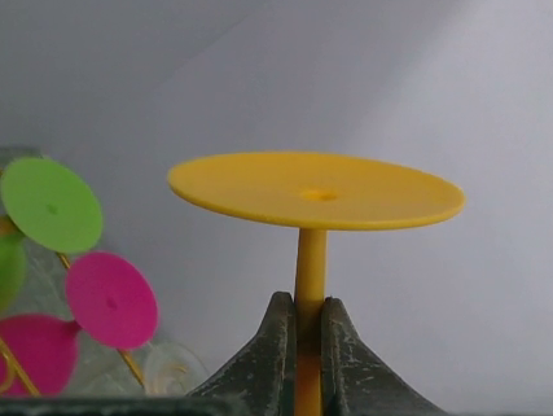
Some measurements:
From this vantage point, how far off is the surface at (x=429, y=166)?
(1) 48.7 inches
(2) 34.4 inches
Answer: 2
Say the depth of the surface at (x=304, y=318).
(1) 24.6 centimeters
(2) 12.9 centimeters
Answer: 2
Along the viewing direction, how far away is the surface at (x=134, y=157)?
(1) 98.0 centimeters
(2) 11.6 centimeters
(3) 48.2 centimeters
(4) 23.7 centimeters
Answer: 1
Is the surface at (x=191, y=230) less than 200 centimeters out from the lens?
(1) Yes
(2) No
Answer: 1
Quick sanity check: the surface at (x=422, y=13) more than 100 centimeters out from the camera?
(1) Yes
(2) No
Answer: 2
